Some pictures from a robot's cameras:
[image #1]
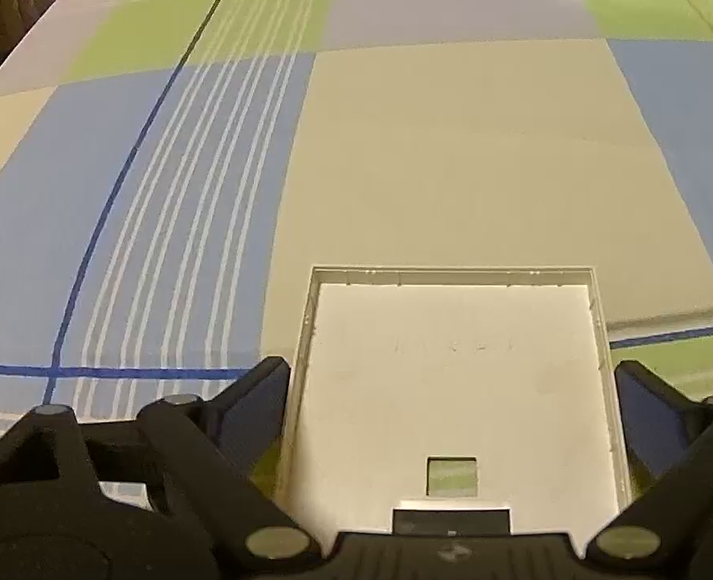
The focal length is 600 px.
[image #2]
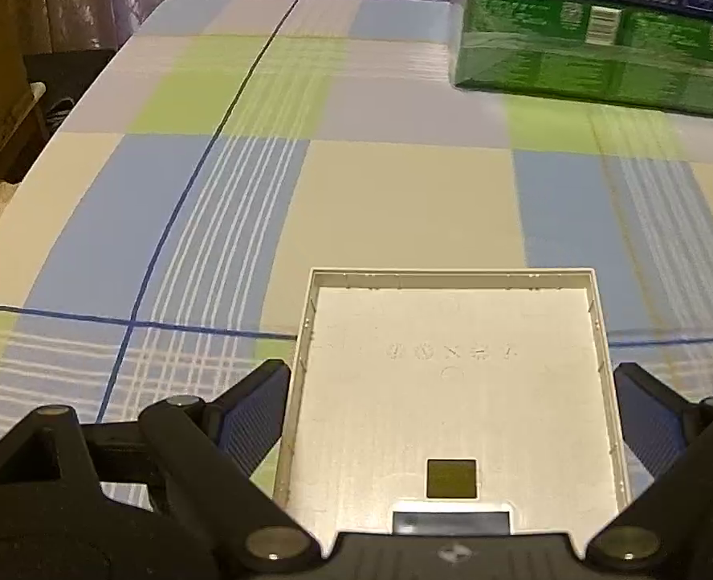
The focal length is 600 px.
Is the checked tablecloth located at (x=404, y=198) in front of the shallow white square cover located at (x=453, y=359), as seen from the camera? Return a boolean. False
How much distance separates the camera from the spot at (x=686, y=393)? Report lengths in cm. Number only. 27.3
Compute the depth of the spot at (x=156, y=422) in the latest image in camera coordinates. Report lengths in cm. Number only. 9.6
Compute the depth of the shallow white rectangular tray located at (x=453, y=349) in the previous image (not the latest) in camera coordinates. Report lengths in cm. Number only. 16.1
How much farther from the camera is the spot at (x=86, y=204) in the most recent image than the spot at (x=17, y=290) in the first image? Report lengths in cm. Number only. 17.3
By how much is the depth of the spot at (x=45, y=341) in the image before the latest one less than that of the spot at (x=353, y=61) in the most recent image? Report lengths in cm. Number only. 31.4
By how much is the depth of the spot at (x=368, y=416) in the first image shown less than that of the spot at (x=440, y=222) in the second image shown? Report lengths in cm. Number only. 21.0
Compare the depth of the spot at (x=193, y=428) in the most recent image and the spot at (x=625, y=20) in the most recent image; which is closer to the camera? spot at (x=193, y=428) in the most recent image
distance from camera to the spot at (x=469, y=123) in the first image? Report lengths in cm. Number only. 22.9
